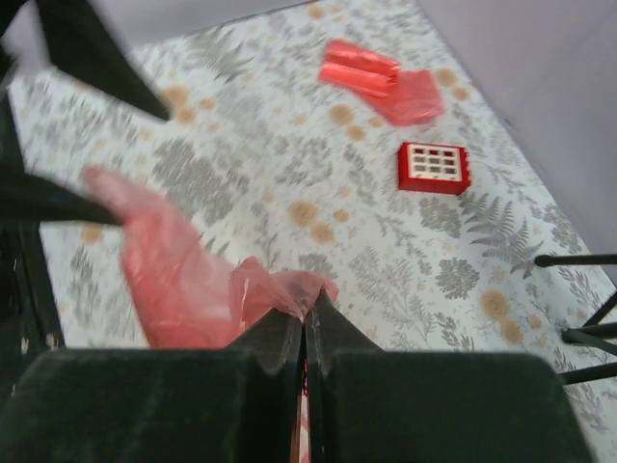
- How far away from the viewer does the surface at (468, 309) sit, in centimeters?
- 50.4 cm
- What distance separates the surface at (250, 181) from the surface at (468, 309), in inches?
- 13.7 in
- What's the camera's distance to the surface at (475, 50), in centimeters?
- 62.2 cm
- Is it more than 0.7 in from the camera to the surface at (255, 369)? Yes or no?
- yes
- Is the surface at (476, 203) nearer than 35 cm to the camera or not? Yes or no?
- no
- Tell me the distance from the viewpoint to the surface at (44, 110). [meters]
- 0.565 m
